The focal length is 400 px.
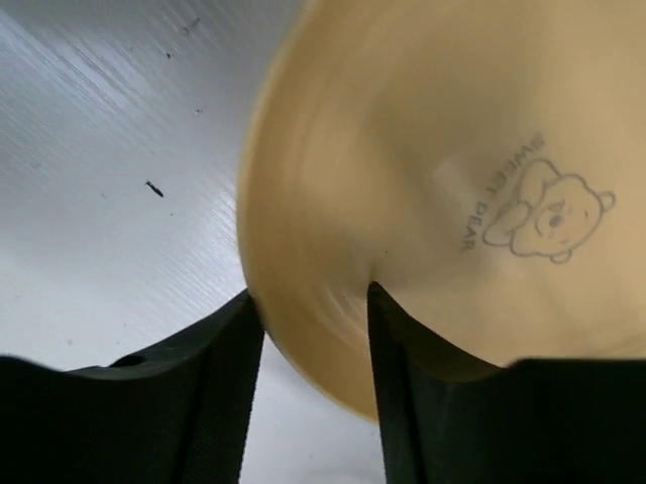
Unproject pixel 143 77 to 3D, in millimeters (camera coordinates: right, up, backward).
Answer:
(-54, 47, -114)

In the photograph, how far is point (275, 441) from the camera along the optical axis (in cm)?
20.7

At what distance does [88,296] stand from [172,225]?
2.09 inches

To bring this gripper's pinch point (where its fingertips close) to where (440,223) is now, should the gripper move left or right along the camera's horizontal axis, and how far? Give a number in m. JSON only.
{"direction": "right", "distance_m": 0.044}

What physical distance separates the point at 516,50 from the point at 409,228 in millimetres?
63

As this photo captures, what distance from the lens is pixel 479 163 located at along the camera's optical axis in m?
0.13

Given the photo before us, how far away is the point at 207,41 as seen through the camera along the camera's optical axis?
108 millimetres

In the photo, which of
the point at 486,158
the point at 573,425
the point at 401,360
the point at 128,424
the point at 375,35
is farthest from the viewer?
the point at 486,158

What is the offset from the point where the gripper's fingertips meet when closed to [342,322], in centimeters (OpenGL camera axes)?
(1.0, -1.5, -1.1)

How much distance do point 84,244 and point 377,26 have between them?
0.410ft

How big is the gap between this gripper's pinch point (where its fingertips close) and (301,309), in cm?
1.0

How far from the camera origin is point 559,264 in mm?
147

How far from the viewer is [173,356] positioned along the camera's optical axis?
3.09 inches

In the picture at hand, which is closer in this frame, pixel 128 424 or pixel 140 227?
pixel 128 424

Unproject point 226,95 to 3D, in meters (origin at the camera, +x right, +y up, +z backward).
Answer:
(-0.031, 0.042, -0.116)

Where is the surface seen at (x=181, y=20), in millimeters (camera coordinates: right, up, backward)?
(-41, 59, -106)

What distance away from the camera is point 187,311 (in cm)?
16.1

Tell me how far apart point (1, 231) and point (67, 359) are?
0.220 feet

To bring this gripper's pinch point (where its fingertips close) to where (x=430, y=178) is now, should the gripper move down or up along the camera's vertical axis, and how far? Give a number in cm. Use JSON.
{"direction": "up", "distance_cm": 3.9}

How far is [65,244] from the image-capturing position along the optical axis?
144mm

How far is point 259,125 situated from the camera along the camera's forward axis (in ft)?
0.39

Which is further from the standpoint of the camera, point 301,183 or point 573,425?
point 301,183

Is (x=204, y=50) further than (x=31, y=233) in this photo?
No

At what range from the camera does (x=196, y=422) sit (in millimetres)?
69

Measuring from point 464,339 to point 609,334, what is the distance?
6.1 centimetres

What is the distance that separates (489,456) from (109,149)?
0.434 feet

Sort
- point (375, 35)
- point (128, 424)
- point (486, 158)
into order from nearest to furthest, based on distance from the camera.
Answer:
1. point (128, 424)
2. point (375, 35)
3. point (486, 158)
